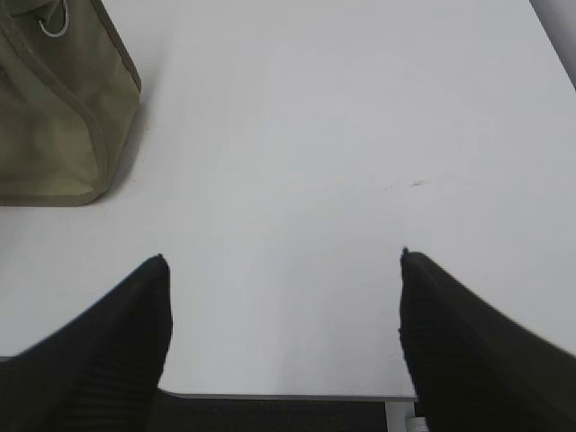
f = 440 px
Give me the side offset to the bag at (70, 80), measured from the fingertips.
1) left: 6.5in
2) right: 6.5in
1
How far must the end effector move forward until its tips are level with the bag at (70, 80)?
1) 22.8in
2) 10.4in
2
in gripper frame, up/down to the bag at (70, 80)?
up: 0.5in
